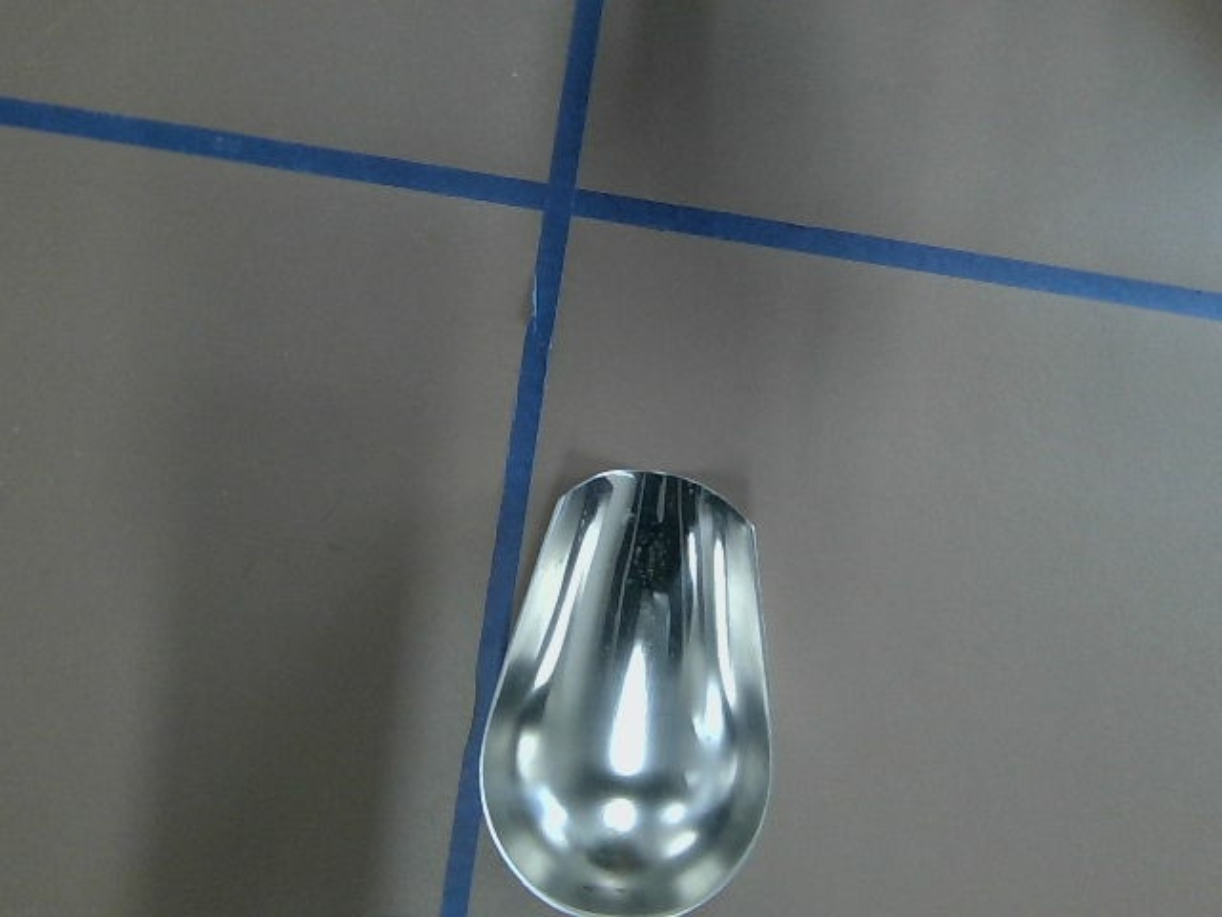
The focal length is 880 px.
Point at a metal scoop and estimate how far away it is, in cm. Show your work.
Pixel: (629, 707)
Edge pixels: (495, 693), (768, 693)
Size in the image = 768 - 495 = 273 px
Actual size ≈ 9.8 cm
Distance = focal length × actual size / size in the image = 880 × 9.8 / 273 = 31.6 cm
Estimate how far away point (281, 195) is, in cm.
31.8
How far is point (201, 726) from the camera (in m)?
0.32
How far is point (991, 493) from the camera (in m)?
0.34
